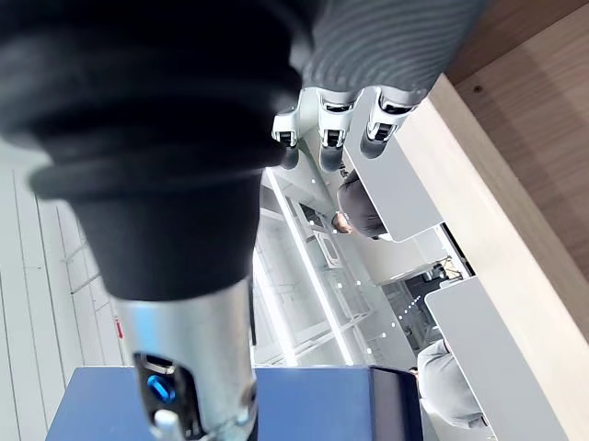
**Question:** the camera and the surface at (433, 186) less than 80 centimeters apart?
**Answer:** yes

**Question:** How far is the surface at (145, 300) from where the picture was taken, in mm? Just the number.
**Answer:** 64

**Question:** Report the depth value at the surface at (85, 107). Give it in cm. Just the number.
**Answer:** 4.6

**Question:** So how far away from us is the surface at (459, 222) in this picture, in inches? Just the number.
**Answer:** 12.1

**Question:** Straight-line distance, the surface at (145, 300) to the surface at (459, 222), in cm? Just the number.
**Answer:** 33.3

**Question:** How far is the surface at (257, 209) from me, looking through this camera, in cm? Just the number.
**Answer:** 6.9

